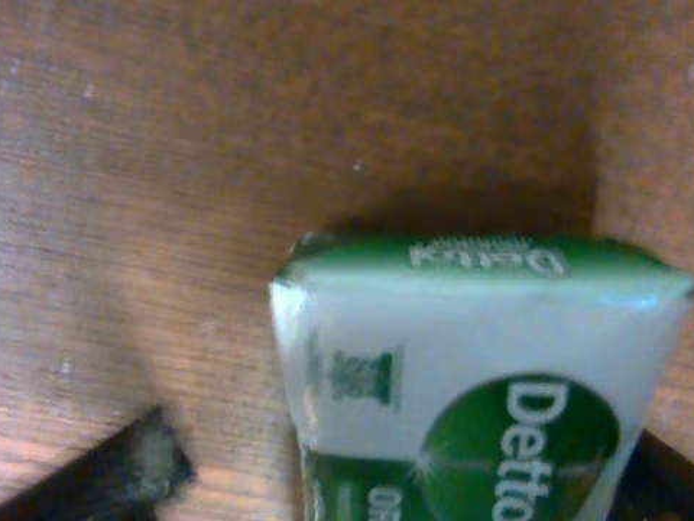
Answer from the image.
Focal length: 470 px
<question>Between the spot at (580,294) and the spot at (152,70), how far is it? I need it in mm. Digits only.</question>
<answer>71</answer>
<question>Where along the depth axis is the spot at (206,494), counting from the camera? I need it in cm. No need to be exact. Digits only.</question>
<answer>11</answer>
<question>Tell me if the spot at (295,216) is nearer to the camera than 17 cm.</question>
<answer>yep</answer>
